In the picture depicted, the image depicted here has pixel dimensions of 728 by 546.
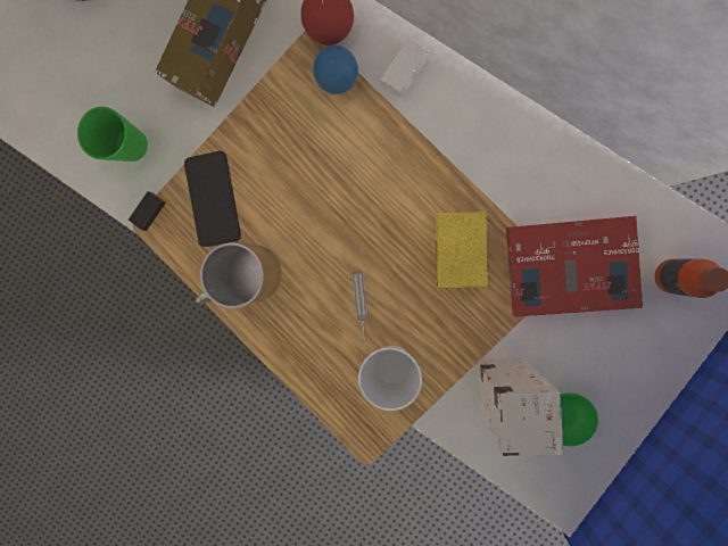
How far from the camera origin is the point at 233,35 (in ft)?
2.33

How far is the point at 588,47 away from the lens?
919 millimetres

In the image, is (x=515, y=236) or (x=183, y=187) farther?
(x=183, y=187)

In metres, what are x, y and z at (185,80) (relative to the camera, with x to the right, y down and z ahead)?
(-0.257, -0.279, 0.694)

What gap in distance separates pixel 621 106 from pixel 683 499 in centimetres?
79.7

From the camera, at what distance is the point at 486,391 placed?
25.64 inches

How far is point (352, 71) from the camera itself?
68.4 cm

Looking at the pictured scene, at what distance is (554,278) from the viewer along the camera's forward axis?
2.281ft

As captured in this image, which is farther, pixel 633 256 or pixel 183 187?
pixel 183 187

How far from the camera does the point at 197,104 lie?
763 mm

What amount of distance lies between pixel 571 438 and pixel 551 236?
299 mm

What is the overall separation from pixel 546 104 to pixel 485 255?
74.6 centimetres

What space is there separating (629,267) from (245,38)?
0.67 meters

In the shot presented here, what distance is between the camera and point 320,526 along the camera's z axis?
4.957 ft

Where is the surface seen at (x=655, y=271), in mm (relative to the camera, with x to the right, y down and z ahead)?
(424, -2, 699)

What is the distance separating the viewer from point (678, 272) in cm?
63.9
